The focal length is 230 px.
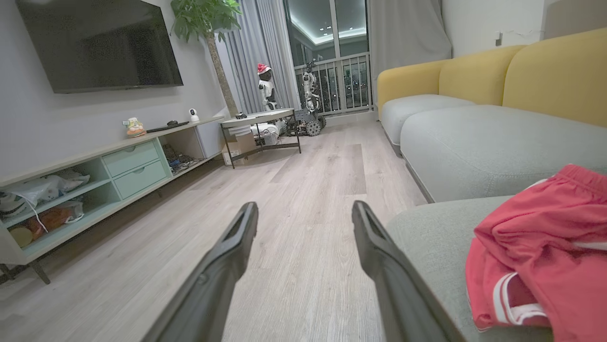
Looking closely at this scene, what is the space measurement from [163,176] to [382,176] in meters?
1.619

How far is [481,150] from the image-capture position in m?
0.760

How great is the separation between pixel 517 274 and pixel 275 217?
45.19 inches

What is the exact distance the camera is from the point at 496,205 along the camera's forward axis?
0.447 m

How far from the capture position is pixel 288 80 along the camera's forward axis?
3.761 m

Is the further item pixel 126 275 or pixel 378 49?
pixel 378 49

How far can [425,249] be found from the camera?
0.389 meters

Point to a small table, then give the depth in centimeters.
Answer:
[261, 119], 229.4 centimeters

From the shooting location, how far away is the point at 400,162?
1.763 m

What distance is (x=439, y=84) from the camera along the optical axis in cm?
254.2

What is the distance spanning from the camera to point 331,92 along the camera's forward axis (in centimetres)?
396.5

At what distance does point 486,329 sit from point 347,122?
12.148ft

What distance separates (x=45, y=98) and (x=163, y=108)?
3.099ft

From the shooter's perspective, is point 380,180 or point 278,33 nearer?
point 380,180

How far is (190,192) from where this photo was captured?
1972 mm

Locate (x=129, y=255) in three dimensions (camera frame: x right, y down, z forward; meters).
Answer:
(-0.905, 0.437, 1.225)

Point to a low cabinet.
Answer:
(119,166)

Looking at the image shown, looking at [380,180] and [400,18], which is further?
[400,18]

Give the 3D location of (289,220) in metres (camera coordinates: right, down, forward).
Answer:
(-0.072, 0.260, 1.254)
